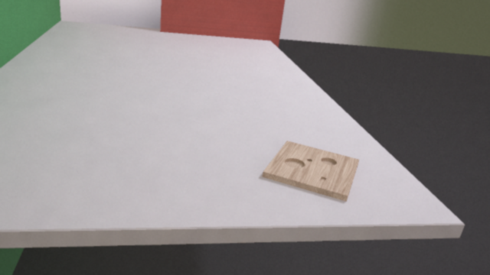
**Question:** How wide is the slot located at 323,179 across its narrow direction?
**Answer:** 10 millimeters

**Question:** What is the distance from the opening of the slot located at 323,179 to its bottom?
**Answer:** 4 millimeters

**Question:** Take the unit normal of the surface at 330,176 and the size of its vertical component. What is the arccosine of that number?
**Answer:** 1 degree

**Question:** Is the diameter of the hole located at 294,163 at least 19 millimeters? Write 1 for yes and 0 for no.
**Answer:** 1

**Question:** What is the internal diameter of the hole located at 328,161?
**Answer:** 31 millimeters

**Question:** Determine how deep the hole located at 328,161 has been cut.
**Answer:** 7 millimeters

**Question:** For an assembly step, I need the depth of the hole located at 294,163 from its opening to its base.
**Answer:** 7 millimeters

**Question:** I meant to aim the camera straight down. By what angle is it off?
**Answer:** 66 degrees

